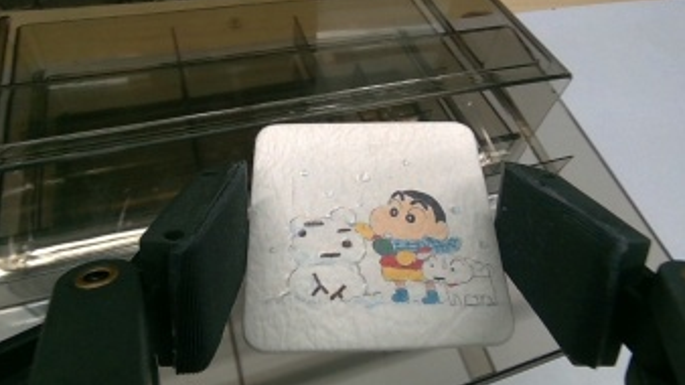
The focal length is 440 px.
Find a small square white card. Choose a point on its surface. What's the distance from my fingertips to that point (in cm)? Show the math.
Where the fingertips would meet: at (384, 198), depth ≈ 11.2 cm
Small square white card: at (375, 276), depth ≈ 8.8 cm
Forward = object depth − fingertip depth = 8.8 − 11.2 = -2.4 cm
Right of the fingertips ≈ -0.4 cm
Down from the fingertips ≈ 1.5 cm
Distance = √(forward² + right² + down²) = √((-2.4)² + (-0.4)² + 1.5²) = 2.9 cm
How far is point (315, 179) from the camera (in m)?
0.097
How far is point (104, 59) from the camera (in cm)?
24.0
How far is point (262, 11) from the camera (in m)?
0.256
